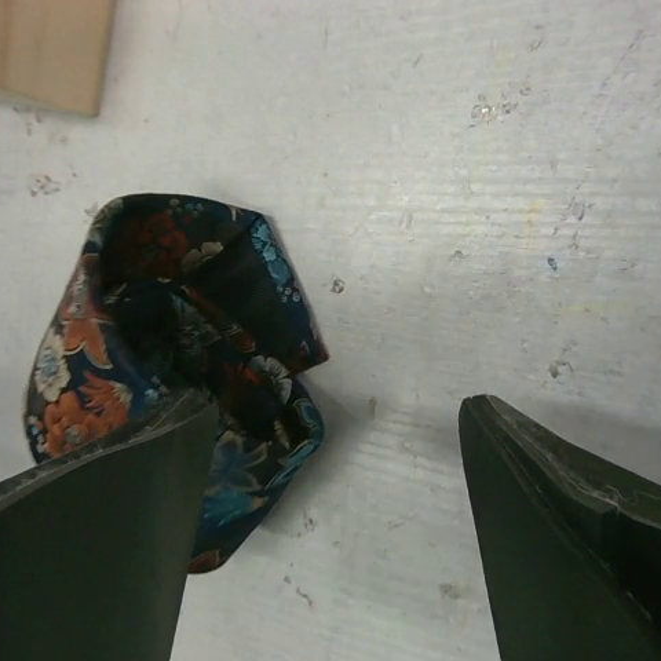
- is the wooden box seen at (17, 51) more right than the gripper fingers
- No.
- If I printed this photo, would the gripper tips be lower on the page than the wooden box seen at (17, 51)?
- Yes.
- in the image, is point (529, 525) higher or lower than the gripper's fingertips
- Lower.
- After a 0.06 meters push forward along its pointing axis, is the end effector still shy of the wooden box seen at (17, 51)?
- Yes.
